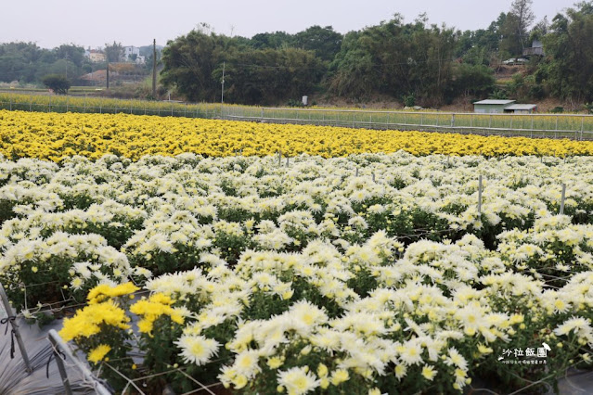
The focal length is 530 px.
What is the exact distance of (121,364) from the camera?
2797mm

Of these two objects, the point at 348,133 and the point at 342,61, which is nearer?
the point at 348,133

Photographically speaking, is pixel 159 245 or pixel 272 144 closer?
pixel 159 245

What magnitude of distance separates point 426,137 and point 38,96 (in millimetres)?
23221

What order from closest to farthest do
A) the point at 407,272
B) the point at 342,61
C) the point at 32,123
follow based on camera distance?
the point at 407,272 → the point at 32,123 → the point at 342,61

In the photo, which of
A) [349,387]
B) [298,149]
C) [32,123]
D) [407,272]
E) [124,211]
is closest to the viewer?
[349,387]

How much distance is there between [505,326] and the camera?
2.93 m

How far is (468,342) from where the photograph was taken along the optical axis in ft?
9.52

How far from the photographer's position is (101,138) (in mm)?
13766

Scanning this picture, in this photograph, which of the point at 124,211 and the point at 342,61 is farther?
the point at 342,61

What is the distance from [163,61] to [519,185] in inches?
2295

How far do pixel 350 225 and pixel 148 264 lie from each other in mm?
2133

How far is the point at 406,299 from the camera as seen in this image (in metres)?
3.15

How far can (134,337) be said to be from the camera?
9.49ft

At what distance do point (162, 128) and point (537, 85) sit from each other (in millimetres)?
41932

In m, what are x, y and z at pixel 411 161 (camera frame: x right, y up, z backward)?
(2.44, 0.76, -11.16)

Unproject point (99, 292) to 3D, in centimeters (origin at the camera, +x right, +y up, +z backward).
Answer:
(-110, -53, -294)

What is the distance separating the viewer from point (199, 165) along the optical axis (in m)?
9.56

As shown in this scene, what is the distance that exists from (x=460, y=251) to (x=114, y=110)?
91.5 ft

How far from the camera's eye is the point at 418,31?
179ft

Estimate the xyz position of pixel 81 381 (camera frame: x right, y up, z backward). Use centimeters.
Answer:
(-127, -109, -311)

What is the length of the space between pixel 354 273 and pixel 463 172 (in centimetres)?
557

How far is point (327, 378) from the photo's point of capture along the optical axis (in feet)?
7.43
